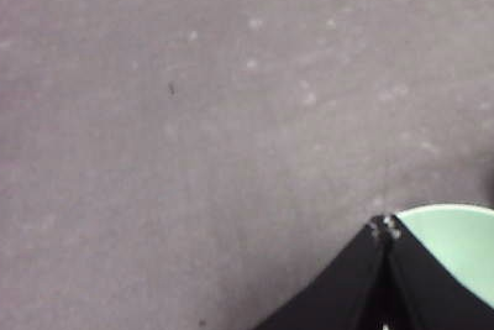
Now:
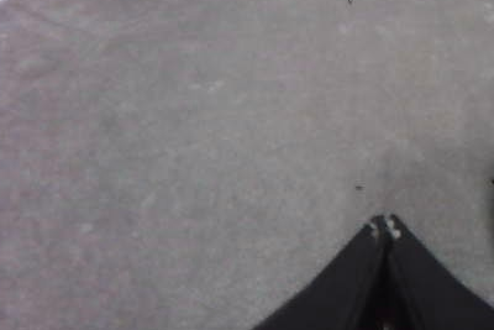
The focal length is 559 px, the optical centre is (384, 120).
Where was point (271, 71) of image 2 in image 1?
[102, 194]
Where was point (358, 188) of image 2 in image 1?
[203, 324]
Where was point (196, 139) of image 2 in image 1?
[40, 293]
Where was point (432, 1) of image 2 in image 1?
[253, 83]
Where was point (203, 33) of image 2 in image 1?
[22, 152]
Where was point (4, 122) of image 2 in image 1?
out of view
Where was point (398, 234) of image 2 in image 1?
on the gripper
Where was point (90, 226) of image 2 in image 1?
out of view
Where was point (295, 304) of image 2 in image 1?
on the gripper
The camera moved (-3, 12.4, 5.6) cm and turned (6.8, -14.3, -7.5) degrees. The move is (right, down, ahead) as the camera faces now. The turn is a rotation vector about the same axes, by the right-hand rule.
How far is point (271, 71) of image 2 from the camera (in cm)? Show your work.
Match in image 1: (102, 194)
Lens distortion: small
Without the rotation = (102, 194) rotated by (-6.8, 14.3, 7.5) degrees = (246, 227)
Parallax in y = 227 - 71 = 156 px
Pixels from centre = 227 - 120 = 107 px
Depth = (focal length · move down - pixels from centre · move ahead) / parallax = (559 · 12.4 - 107 · 5.6) / 156 = (6931.6 - 599.2) / 156 = 6332.4 / 156 = 40.6 cm
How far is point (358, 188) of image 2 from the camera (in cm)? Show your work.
Match in image 1: (203, 324)
Lens distortion: small
Without the rotation = (203, 324) rotated by (-6.8, 14.3, 7.5) degrees = (314, 373)
Parallax in y = 373 - 188 = 185 px
Pixels from centre = 373 - 120 = 253 px
Depth = (focal length · move down - pixels from centre · move ahead) / parallax = (559 · 12.4 - 253 · 5.6) / 185 = (6931.6 - 1416.8) / 185 = 5514.8 / 185 = 29.8 cm
